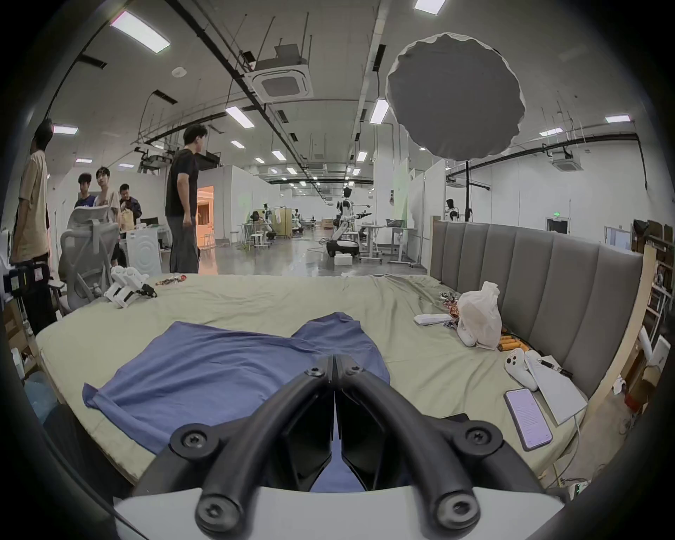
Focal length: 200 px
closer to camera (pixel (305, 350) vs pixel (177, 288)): Pixel (305, 350).
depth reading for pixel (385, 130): 5.32 meters.
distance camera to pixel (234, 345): 0.48 meters.
